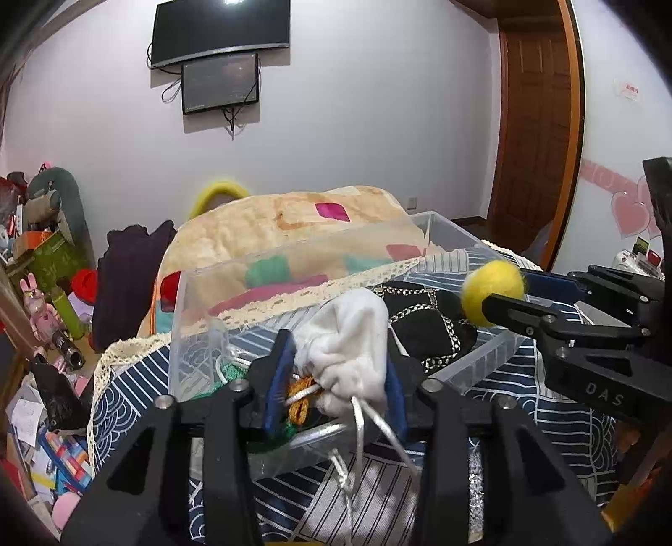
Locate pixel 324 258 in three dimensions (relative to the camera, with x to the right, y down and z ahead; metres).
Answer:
(-0.012, -0.013, 0.245)

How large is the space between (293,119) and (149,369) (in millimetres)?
1374

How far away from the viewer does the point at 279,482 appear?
0.123 m

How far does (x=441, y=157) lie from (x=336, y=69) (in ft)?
3.235

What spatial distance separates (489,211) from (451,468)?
2.489 m

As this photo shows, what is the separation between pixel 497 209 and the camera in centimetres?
192.1

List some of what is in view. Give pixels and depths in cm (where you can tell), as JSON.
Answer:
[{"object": "clear plastic bin", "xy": [294, 269]}, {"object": "white drawstring pouch", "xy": [353, 345], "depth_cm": 9.8}, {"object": "wooden door", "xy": [538, 126]}, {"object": "ball", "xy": [483, 279], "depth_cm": 14.3}]

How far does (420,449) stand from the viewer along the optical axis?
135mm

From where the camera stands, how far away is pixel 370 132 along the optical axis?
1401mm

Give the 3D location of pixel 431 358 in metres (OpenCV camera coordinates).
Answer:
(0.057, 0.052, 0.142)

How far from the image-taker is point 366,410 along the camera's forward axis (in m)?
0.090

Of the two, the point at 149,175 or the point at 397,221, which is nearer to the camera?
the point at 397,221

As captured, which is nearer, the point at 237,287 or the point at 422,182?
the point at 237,287

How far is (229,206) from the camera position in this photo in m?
0.667

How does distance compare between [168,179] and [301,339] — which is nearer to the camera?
[301,339]

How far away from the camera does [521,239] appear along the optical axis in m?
1.731

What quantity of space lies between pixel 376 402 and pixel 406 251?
21.3 centimetres

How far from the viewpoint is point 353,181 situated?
5.062 ft
